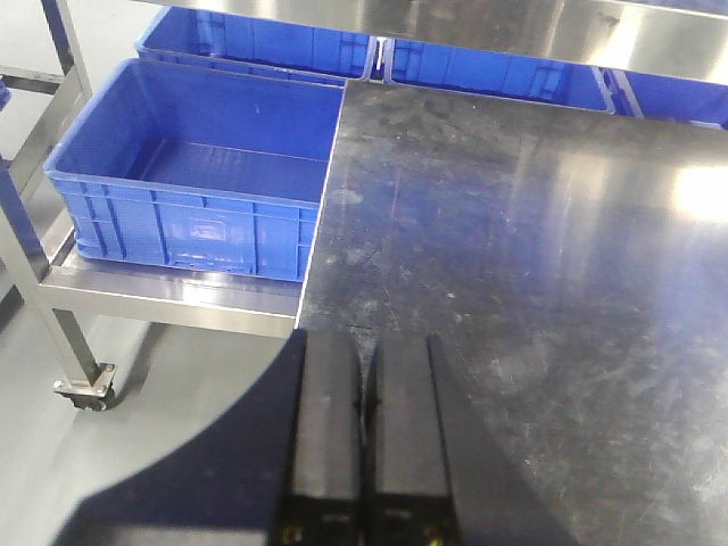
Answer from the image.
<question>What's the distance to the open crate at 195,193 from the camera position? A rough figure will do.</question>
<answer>76 cm</answer>
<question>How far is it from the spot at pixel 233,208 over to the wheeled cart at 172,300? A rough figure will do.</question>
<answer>18 cm</answer>
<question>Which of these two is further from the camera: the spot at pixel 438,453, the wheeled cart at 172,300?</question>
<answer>The wheeled cart at 172,300</answer>
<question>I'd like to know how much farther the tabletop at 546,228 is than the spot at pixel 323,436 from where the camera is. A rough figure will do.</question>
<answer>32 cm</answer>
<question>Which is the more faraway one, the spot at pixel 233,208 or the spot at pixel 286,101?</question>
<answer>The spot at pixel 286,101</answer>
